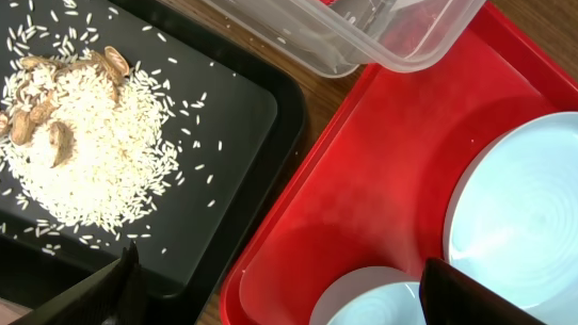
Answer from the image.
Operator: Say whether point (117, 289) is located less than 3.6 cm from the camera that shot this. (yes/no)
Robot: no
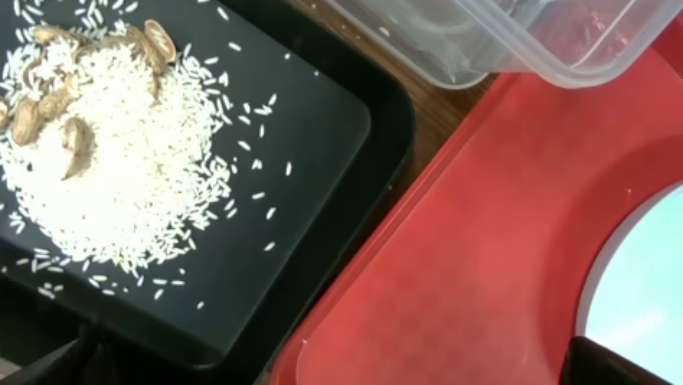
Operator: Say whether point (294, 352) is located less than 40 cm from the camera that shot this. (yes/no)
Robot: yes
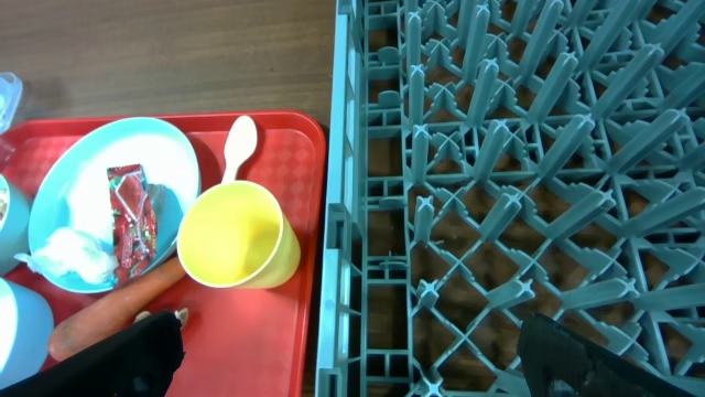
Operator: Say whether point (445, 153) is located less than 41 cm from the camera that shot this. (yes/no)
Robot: yes
